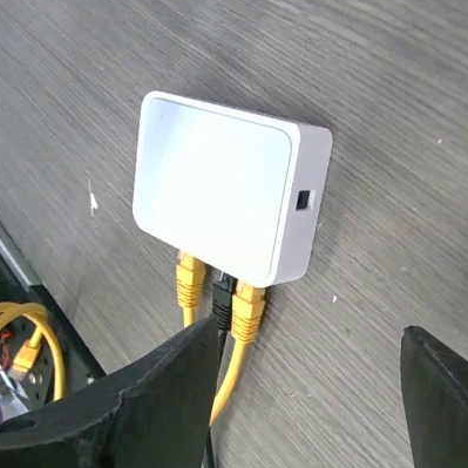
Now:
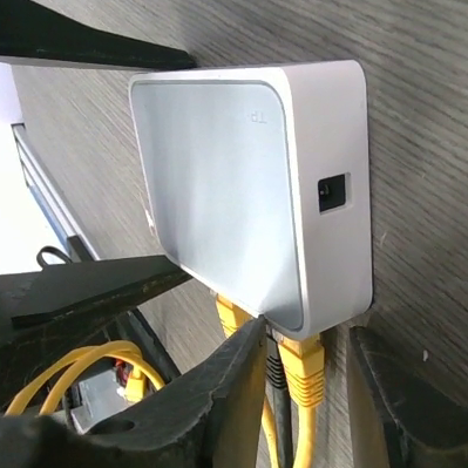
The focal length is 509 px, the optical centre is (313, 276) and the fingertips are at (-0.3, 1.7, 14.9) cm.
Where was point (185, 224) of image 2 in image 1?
[172, 201]
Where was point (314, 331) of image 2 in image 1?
[271, 283]
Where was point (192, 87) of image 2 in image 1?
[213, 116]
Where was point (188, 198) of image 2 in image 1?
[182, 182]
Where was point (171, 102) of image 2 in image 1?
[188, 121]
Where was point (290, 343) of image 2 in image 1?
[245, 292]
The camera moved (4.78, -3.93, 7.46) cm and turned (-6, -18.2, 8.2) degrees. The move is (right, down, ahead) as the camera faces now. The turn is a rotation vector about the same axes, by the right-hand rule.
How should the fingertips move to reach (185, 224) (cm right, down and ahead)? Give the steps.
Same point in image 1: (172, 201)
Lens distortion: small
With the camera's turn undone = (172, 201) rotated by (6, 18.2, -8.2) degrees = (323, 158)
Shift in x = 323 - 185 = 138 px
Pixels from centre = 323 - 313 = 10 px
Depth = (focal length * move right - pixels from centre * move ahead) / shift = (509 * 4.78 - 10 * 7.46) / 138 = (2433.02 - 74.6) / 138 = 2358.42 / 138 = 17.1 cm
Right of the camera = (x - centre x) * depth / focal length = (185 - 313) * 17.1 / 509 = -4.3 cm
Down from the camera = (y - centre y) * depth / focal length = (224 - 276) * 17.1 / 509 = -1.7 cm
From the fingertips = (right, down, depth) - fingertips = (-4.3, -1.7, 17.1) - (-0.3, 1.7, 14.9) = (-4.0, -3.4, 2.2) cm
Would closing now pinch that exact spot? no
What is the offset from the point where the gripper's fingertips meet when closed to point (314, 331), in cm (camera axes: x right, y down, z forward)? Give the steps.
Same point in image 1: (271, 283)
Lens distortion: small
With the camera's turn undone = (271, 283) rotated by (6, 18.2, -8.2) degrees = (432, 223)
Shift in x = 432 - 314 = 118 px
Pixels from centre = 432 - 313 = 119 px
Depth = (focal length * move right - pixels from centre * move ahead) / shift = (509 * 4.78 - 119 * 7.46) / 118 = (2433.02 - 887.74) / 118 = 1545.28 / 118 = 13.1 cm
Right of the camera = (x - centre x) * depth / focal length = (314 - 313) * 13.1 / 509 = 0.0 cm
Down from the camera = (y - centre y) * depth / focal length = (331 - 276) * 13.1 / 509 = 1.4 cm
From the fingertips = (right, down, depth) - fingertips = (0.0, 1.4, 13.1) - (-0.3, 1.7, 14.9) = (0.3, -0.3, -1.8) cm
Would closing now pinch that exact spot? maybe
